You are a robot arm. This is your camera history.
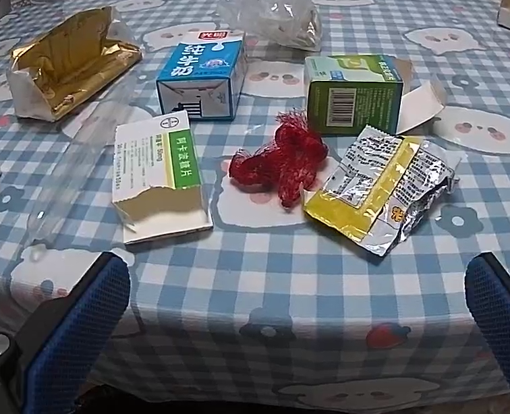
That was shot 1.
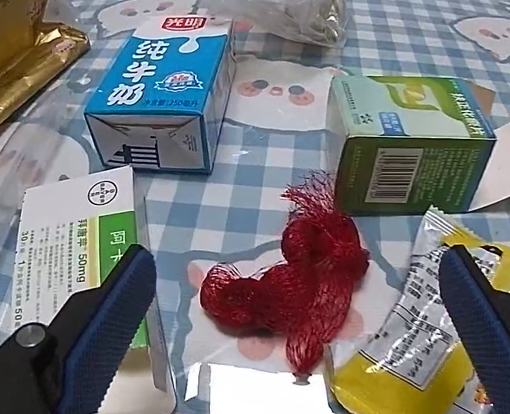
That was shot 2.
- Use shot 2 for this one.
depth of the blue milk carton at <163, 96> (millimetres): 200
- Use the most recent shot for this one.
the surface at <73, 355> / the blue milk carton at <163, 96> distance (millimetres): 152
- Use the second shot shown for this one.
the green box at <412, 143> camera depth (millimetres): 171
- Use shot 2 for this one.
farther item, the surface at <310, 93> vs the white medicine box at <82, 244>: surface at <310, 93>
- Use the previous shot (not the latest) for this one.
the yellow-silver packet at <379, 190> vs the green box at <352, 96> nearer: yellow-silver packet
